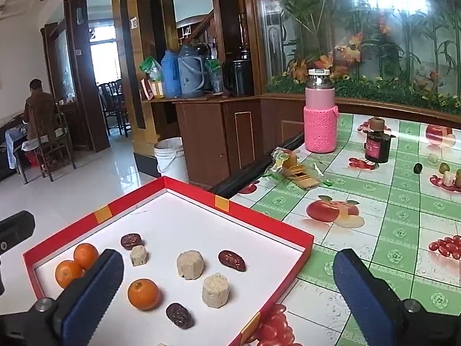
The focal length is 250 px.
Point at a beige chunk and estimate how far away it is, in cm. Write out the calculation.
Location: (189, 262)
Opposite edges: (176, 264), (203, 264)
Apparent size = 203 − 176 = 27 px
Physical size ≈ 2.7 cm
Depth = focal length × physical size ÷ apparent size = 250 × 2.7 ÷ 27 = 25.0 cm
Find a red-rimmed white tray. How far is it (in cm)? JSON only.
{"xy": [176, 218], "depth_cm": 35.0}
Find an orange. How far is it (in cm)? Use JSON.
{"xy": [144, 296], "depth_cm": 20.6}
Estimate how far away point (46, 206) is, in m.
1.993
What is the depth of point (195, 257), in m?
0.250
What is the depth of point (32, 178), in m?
2.755
